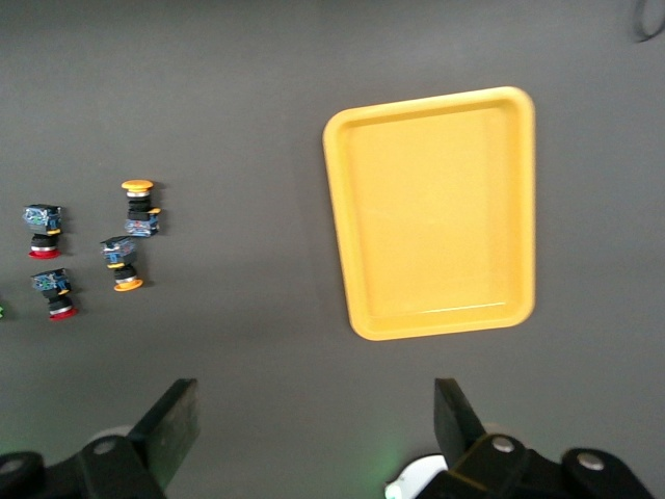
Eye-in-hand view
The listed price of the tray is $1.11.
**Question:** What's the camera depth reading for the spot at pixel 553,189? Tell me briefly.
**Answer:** It's roughly 55.8 centimetres from the lens.

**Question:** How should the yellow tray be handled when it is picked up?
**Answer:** It should be grasped by its raised rim and kept level.

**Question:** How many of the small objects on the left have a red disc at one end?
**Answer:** Two of the small objects have a red disc at one end.

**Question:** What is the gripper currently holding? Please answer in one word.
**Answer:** Nothing.

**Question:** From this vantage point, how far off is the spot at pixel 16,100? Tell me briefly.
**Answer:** It's about 56.4 centimetres away.

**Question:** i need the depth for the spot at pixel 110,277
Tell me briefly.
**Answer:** It's 63.8 centimetres away.

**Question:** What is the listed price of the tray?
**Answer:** The listed price of the tray is $1.11.

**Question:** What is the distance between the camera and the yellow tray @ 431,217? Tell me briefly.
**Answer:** Somewhere near 57.9 centimetres.

